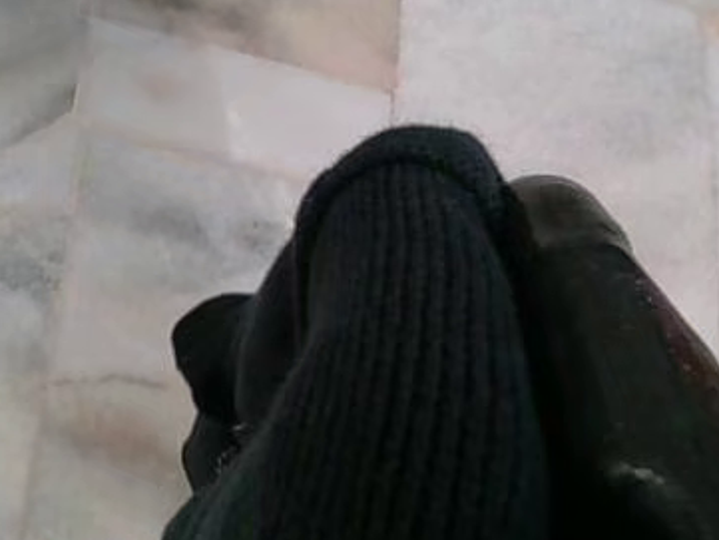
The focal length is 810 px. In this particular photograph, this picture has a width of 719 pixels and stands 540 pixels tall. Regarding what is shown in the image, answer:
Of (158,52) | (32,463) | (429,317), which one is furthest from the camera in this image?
(158,52)

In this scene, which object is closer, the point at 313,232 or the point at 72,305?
the point at 313,232

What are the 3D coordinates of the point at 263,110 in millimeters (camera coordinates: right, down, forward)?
(-92, -152, 766)

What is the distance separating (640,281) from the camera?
7.1 cm

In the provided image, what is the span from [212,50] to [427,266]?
2.517 feet

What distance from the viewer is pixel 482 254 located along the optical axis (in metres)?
0.066

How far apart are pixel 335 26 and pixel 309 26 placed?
0.085 feet

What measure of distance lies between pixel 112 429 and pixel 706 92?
25.49 inches

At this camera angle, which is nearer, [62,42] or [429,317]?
[429,317]

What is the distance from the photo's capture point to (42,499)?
642 mm

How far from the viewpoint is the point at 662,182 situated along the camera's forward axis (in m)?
0.774

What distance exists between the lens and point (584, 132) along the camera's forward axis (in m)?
0.783

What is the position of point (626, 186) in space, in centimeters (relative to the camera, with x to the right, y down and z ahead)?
(25.3, -7.9, 77.0)

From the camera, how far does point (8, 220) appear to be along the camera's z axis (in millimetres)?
714

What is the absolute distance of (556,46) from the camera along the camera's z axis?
2.658 feet

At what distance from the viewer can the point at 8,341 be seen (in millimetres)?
678

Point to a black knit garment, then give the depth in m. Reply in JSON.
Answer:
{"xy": [371, 429], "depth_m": 0.057}

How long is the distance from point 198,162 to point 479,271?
27.75 inches
